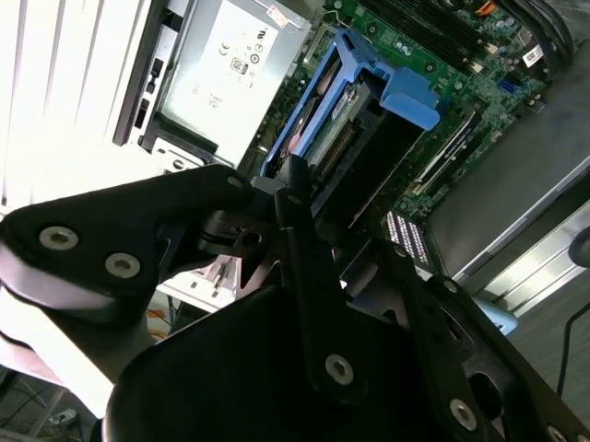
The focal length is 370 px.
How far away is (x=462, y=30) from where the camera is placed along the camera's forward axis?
0.364 metres

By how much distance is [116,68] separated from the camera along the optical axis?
432 mm

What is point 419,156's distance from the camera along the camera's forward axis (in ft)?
1.302

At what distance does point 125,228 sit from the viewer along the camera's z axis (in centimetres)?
7.7

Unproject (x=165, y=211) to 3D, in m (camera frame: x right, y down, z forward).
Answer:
(-0.031, -0.002, 0.087)

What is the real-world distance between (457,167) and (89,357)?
460mm

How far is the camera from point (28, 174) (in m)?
0.529

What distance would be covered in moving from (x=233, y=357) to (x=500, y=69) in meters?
0.432

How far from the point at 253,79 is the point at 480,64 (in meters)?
0.257

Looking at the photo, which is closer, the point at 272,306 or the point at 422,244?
the point at 272,306

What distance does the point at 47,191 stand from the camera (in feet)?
1.778

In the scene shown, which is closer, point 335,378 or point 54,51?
point 335,378

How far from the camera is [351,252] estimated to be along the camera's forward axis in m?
0.136

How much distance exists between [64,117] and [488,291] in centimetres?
66.9

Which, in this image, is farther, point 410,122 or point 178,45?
point 178,45

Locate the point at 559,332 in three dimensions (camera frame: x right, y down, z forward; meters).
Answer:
(1.337, 0.576, 1.819)

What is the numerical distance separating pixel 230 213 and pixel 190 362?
0.049 metres

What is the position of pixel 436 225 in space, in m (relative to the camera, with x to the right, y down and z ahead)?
(0.181, 0.008, 0.461)

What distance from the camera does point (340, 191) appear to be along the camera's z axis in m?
0.136

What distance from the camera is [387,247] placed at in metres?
0.123

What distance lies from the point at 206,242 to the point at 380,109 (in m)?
0.073

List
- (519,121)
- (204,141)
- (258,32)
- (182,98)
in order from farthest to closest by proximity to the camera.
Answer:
(519,121), (204,141), (182,98), (258,32)

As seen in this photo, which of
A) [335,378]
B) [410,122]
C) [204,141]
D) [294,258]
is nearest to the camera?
[335,378]
